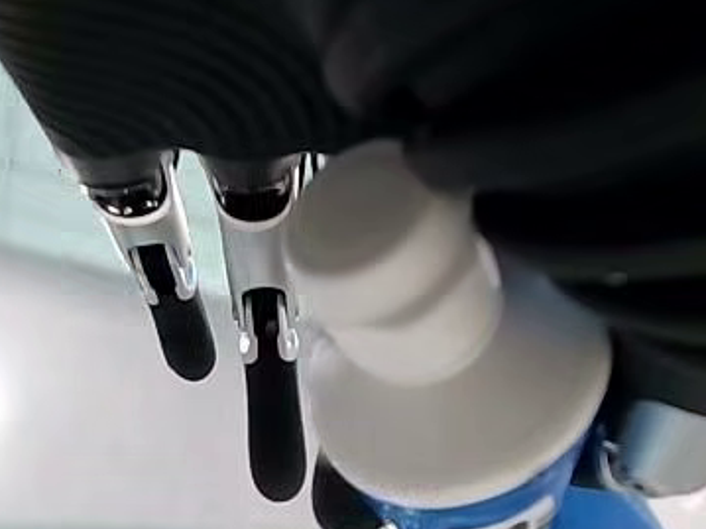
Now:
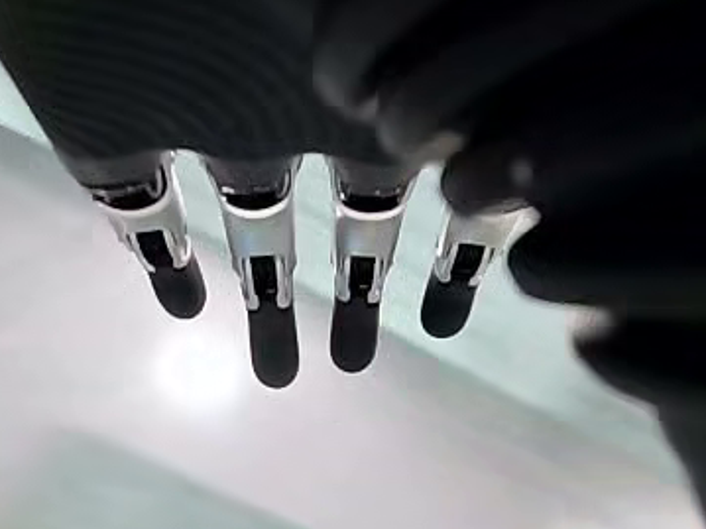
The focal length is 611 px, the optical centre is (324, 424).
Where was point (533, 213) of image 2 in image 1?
on the gripper
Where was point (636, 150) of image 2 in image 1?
on the gripper
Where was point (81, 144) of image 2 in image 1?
on the gripper
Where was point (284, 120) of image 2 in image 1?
on the gripper
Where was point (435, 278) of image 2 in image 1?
moved
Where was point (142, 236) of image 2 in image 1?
on the gripper
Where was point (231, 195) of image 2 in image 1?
on the gripper
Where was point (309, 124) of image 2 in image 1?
on the gripper
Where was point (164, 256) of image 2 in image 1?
on the gripper
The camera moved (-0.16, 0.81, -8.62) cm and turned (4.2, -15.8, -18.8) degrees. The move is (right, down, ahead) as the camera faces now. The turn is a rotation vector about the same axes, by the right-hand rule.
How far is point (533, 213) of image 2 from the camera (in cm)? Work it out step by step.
Match in image 1: it moves with the camera, so can't triangulate
Estimated depth ~ 6.8 cm
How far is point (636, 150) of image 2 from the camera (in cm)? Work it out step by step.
Match in image 1: it moves with the camera, so can't triangulate
Estimated depth ~ 5.3 cm
